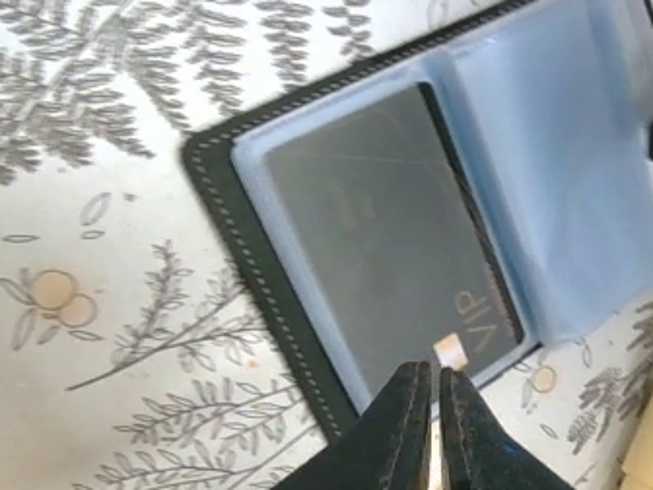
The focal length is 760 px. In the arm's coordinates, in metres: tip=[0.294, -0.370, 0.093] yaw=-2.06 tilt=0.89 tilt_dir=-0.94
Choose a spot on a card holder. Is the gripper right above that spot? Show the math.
Card holder: pixel (442, 203)
Where the gripper would land: (321, 337)
Gap right in the image ≈ 0.036 m
Gap up in the image ≈ 0.037 m
Image right, in the arm's axes = (cos(yaw), sin(yaw)) = (cos(-2.06), sin(-2.06)) = (-0.470, -0.883)
Image up, in the arm's axes = (-sin(yaw), cos(yaw)) = (0.883, -0.470)
Move = gap right · image right + gap up · image up = 0.036 · (-0.470, -0.883) + 0.037 · (0.883, -0.470) = (0.016, -0.049) m
Goal = tip + move = (0.294, -0.370) + (0.016, -0.049) = (0.310, -0.419) m
Distance to move = √(0.016² + (-0.049)²) = 0.052 m
Lined up (within 0.02 m)? 0.052 ≥ 0.02, so no
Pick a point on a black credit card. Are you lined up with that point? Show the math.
Black credit card: pixel (381, 209)
Where the gripper would land: (321, 337)
Gap right in the image ≈ 0.017 m
Gap up in the image ≈ 0.035 m
Image right, in the arm's axes = (cos(yaw), sin(yaw)) = (cos(-2.06), sin(-2.06)) = (-0.470, -0.883)
Image up, in the arm's axes = (-sin(yaw), cos(yaw)) = (0.883, -0.470)
Move = gap right · image right + gap up · image up = 0.017 · (-0.470, -0.883) + 0.035 · (0.883, -0.470) = (0.023, -0.031) m
Goal = tip + move = (0.294, -0.370) + (0.023, -0.031) = (0.317, -0.401) m
Distance to move = √(0.023² + (-0.031)²) = 0.039 m
Lined up (within 0.02 m)? 0.039 ≥ 0.02, so no
